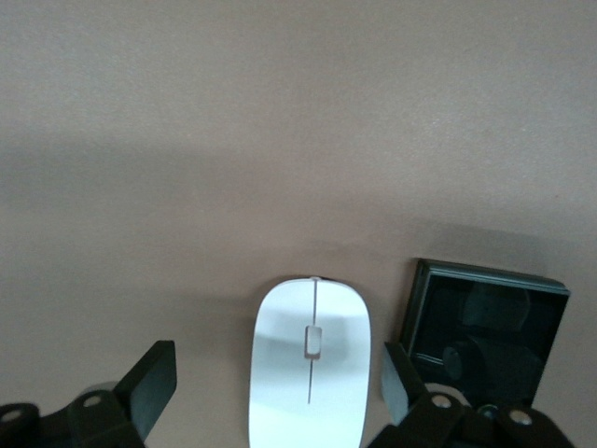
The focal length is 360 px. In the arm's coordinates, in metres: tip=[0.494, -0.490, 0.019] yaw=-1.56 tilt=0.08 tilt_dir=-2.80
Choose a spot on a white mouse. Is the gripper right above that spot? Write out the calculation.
White mouse: pixel (311, 373)
Going straight down, the gripper lands at: (279, 360)
Offset right in the picture ~ 0.015 m
Offset up in the picture ~ -0.006 m
Picture right, in the arm's axes = (cos(yaw), sin(yaw)) = (cos(-1.56), sin(-1.56)) = (0.011, -1.000)
Picture up, in the arm's axes = (-sin(yaw), cos(yaw)) = (1.000, 0.011)
Move = offset right * picture right + offset up * picture up = 0.015 * (0.011, -1.000) + (-0.006) * (1.000, 0.011) = (-0.006, -0.015) m
Target = tip + move = (0.494, -0.490) + (-0.006, -0.015) = (0.488, -0.505) m
Length of the move = sqrt((-0.006)**2 + (-0.015)**2) = 0.016 m
Lined up (within 0.02 m)? 0.016 < 0.02, so yes
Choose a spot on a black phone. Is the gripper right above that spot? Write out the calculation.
Black phone: pixel (485, 329)
Going straight down, the gripper lands at: (279, 360)
Offset right in the picture ~ 0.100 m
Offset up in the picture ~ 0.009 m
Picture right, in the arm's axes = (cos(yaw), sin(yaw)) = (cos(-1.56), sin(-1.56)) = (0.011, -1.000)
Picture up, in the arm's axes = (-sin(yaw), cos(yaw)) = (1.000, 0.011)
Move = offset right * picture right + offset up * picture up = 0.100 * (0.011, -1.000) + 0.009 * (1.000, 0.011) = (0.010, -0.100) m
Target = tip + move = (0.494, -0.490) + (0.010, -0.100) = (0.504, -0.590) m
Length of the move = sqrt(0.010**2 + (-0.100)**2) = 0.100 m
Lined up (within 0.02 m)? 0.100 >= 0.02, so no
